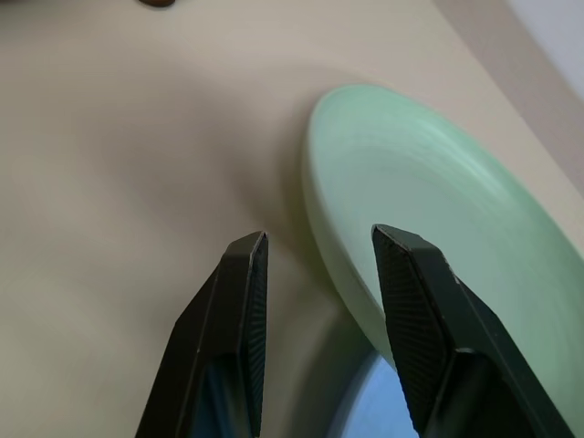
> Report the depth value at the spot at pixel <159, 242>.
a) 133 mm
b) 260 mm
a
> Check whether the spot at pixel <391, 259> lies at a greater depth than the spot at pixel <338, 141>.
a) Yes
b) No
b
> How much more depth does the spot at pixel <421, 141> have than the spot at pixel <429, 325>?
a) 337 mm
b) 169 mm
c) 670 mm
b
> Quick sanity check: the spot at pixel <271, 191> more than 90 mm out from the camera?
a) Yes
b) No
a
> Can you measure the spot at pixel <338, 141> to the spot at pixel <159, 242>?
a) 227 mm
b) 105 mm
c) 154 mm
b
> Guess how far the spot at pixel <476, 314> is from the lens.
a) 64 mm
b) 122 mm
a
